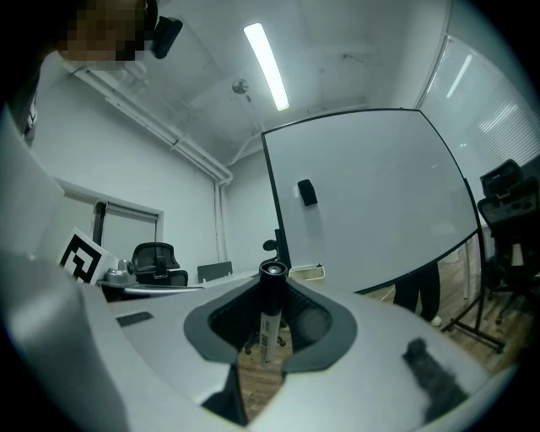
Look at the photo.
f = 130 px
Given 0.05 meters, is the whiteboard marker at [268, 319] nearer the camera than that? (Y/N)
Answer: N
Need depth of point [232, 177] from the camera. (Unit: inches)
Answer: Around 106.1 inches
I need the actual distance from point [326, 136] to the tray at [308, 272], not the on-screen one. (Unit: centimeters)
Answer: Around 63.9 centimeters
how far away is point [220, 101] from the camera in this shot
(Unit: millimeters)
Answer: Around 1652 millimeters
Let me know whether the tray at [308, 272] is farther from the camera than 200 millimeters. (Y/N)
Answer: Y
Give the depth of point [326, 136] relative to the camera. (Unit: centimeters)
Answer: Around 56.0 centimeters
